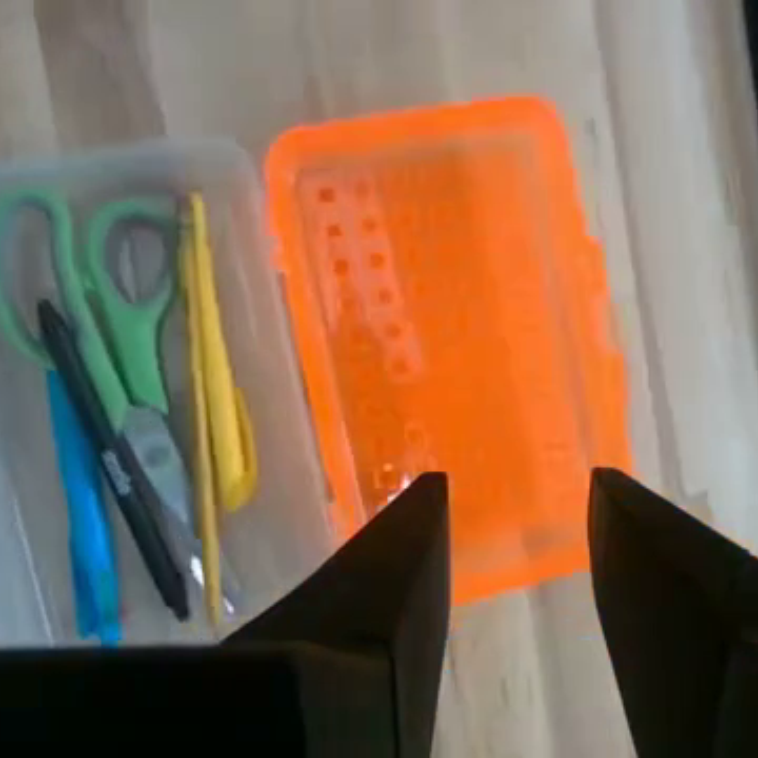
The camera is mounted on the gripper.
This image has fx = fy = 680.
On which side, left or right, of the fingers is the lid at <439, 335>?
left
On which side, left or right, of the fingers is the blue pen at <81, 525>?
left
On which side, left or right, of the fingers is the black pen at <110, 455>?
left
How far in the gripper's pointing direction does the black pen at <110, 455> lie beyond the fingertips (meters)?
0.15 meters
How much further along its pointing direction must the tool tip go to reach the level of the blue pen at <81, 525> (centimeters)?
14 centimeters
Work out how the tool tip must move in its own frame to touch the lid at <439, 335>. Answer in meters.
left by 0.02 meters, down by 0.04 meters, forward by 0.22 meters
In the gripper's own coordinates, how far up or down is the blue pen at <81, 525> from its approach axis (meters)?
down by 0.10 meters
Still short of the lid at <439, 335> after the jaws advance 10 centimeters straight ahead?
yes
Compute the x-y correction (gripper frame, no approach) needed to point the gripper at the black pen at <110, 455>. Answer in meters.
left by 0.15 meters, down by 0.07 meters
